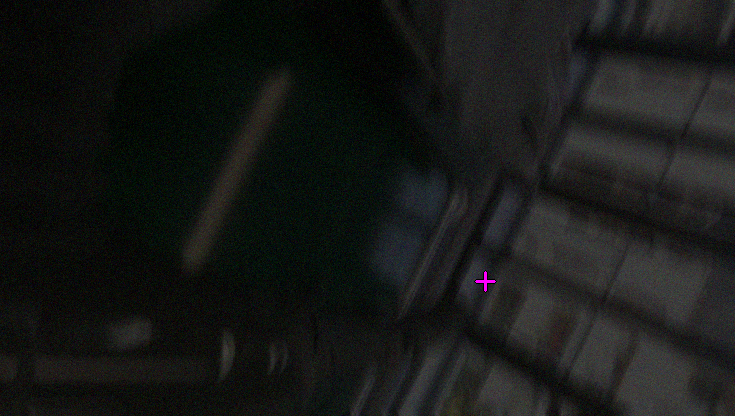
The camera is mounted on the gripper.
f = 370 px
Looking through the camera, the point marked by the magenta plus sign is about 7.5 feet away.
